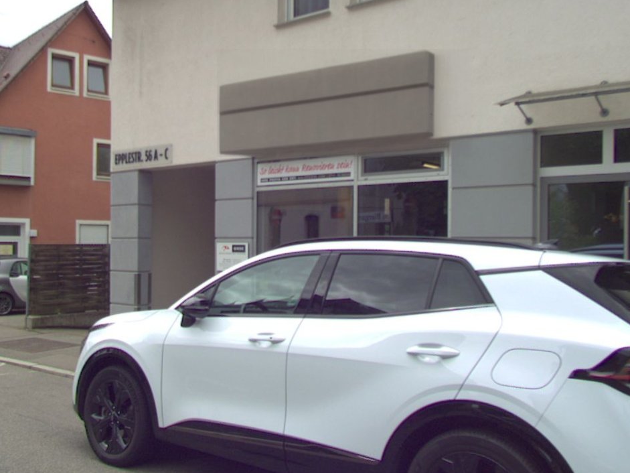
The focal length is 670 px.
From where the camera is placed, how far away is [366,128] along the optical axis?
27.3 feet

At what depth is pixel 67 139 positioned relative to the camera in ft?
69.7

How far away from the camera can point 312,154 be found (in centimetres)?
891

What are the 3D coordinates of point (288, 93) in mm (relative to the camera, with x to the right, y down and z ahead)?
(-365, -1867, 8988)

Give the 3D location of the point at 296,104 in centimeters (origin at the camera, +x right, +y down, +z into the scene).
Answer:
(-26, -170, 887)

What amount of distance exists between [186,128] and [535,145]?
518 cm

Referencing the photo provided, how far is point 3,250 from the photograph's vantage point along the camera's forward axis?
785 inches

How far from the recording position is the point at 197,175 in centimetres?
1239

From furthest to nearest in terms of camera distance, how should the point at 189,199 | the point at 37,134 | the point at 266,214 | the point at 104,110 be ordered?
1. the point at 104,110
2. the point at 37,134
3. the point at 189,199
4. the point at 266,214

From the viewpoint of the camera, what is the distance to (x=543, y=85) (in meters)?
7.32

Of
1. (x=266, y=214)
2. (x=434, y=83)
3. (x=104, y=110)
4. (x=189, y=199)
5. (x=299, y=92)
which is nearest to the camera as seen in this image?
(x=434, y=83)

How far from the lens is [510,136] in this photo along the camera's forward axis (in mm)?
7494

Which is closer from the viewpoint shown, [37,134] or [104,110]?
[37,134]

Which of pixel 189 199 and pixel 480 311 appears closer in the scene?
pixel 480 311

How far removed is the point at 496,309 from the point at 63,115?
2044cm

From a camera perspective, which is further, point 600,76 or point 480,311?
point 600,76

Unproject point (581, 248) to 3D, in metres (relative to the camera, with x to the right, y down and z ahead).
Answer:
(1.24, 0.06, 3.35)

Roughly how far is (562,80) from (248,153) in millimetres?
4140

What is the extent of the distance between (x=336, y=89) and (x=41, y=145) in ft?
49.4

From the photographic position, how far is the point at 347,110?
27.8 ft

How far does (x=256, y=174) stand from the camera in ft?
31.1

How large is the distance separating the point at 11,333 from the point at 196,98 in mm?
6488

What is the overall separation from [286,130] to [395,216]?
639 cm
